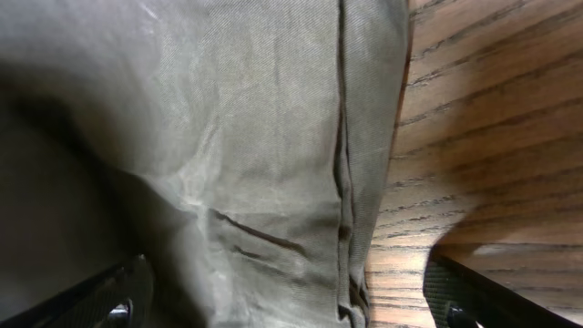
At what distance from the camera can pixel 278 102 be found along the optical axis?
0.331 ft

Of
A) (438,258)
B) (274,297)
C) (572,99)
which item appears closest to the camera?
(572,99)

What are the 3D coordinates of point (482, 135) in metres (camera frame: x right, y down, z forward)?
(0.052, -0.007, 0.079)

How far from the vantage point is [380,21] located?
7.9 centimetres

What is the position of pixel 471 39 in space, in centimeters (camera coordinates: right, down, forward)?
(4.6, -3.1, 7.3)

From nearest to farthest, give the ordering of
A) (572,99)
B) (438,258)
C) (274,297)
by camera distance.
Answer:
1. (572,99)
2. (438,258)
3. (274,297)

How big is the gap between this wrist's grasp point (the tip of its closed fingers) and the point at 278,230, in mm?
28

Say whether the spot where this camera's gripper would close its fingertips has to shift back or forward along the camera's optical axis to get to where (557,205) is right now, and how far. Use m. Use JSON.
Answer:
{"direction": "back", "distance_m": 0.018}

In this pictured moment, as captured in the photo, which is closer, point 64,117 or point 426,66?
point 426,66

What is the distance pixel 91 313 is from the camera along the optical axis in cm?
6.7

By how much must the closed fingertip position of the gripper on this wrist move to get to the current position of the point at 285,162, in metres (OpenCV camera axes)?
(-0.001, -0.035, 0.013)

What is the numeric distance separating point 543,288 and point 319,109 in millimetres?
84

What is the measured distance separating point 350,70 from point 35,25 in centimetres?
14.1

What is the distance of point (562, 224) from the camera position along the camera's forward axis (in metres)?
0.077

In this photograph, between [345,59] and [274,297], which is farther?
[274,297]

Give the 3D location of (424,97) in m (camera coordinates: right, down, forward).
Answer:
(0.038, -0.018, 0.082)

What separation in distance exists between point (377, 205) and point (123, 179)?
0.423 feet

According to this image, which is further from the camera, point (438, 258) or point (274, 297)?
point (274, 297)

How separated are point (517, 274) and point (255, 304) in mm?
107

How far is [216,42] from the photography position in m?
0.103

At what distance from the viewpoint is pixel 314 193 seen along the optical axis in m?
0.107

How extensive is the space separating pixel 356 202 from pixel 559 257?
5.7 centimetres

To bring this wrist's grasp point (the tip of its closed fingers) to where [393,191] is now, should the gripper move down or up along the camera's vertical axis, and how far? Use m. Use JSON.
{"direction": "up", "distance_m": 0.025}

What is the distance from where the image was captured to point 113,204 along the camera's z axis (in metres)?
0.168

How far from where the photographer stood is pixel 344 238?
4.26 inches

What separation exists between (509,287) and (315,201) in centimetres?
6.5

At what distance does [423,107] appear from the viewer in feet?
0.273
